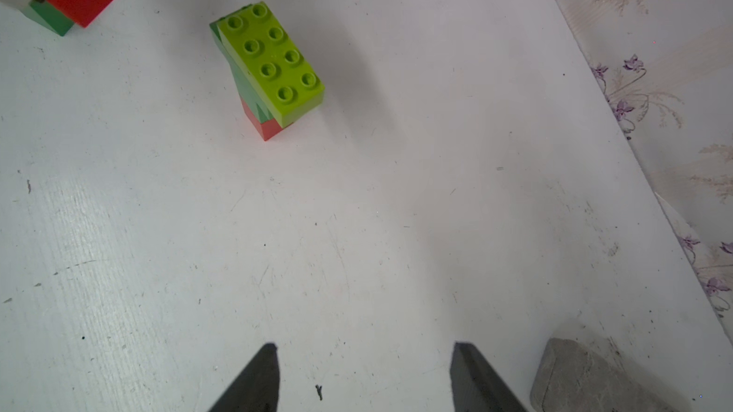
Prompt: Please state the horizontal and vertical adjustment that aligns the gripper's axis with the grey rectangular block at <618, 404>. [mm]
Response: right by 227, down by 202

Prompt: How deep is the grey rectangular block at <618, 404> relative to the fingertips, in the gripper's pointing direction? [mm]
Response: 107

